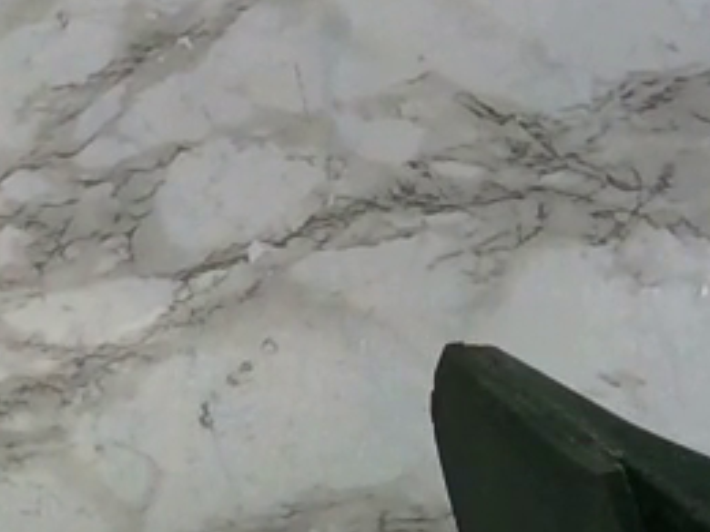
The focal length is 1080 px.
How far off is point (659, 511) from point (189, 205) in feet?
1.115

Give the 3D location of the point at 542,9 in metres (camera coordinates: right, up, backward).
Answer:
(0.067, 0.093, -0.404)

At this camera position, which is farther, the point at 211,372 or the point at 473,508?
the point at 211,372

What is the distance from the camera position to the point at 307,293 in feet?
1.336

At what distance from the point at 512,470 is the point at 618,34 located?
30.2cm

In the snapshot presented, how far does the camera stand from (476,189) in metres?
0.400

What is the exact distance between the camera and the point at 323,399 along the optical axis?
15.81 inches

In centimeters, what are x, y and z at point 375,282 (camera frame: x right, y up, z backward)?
(0.6, -0.6, -40.3)

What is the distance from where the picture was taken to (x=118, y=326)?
41.9cm

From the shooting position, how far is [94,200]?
42.8 cm

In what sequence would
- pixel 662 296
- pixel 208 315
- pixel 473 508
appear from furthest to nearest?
pixel 208 315, pixel 662 296, pixel 473 508

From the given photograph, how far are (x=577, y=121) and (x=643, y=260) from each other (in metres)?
0.054

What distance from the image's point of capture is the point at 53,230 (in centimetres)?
43.0

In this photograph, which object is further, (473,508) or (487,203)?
(487,203)

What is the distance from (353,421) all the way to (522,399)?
28.0 centimetres

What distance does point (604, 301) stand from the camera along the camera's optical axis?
0.388 meters

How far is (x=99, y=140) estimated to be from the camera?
1.412 feet

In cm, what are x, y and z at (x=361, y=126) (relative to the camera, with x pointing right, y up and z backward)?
(0.2, 5.3, -41.1)

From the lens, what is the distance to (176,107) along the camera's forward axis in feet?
1.396

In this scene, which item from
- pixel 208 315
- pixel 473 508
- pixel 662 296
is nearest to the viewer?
pixel 473 508

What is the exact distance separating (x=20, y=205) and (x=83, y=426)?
9.6 cm

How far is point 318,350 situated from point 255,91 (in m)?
0.104
